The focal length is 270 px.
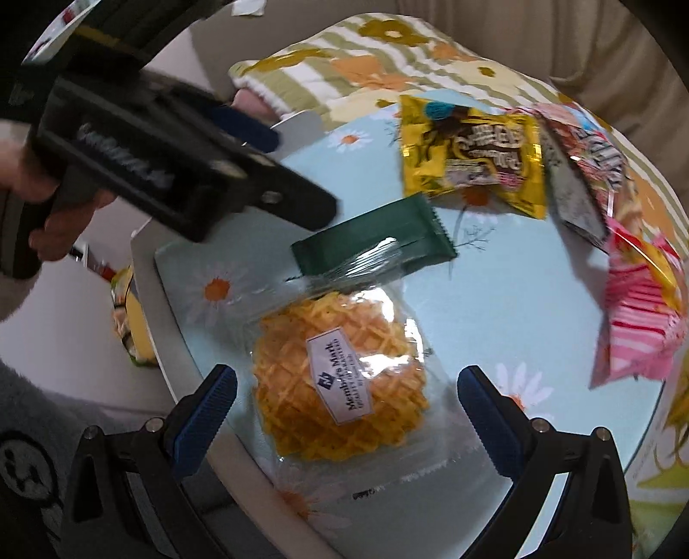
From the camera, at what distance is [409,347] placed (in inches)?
4.93

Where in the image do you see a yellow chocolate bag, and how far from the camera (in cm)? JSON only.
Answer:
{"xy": [469, 158], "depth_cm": 14.6}

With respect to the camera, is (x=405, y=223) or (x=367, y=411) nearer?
(x=367, y=411)

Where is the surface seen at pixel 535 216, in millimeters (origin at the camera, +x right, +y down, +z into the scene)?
(147, -60, 160)

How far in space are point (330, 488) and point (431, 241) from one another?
15.3 cm

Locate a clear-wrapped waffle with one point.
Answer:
[339, 387]

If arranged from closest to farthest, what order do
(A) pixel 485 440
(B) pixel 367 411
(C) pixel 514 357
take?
(A) pixel 485 440, (B) pixel 367 411, (C) pixel 514 357

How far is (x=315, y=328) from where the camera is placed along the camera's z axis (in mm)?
123

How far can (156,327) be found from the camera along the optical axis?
12.9 cm

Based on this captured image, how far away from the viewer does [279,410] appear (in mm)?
108

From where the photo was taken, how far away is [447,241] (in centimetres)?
15.6

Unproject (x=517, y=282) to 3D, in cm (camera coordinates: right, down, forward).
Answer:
(11.0, -0.7, 14.4)

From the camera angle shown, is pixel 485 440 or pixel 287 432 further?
pixel 287 432

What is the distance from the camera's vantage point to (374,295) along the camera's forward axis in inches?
5.66

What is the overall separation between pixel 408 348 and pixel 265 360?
69mm

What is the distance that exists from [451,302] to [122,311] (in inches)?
36.21

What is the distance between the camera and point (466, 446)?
111mm

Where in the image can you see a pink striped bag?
[641, 336]

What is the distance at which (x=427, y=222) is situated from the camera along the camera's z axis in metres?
0.159

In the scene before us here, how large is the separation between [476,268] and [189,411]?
0.546 ft
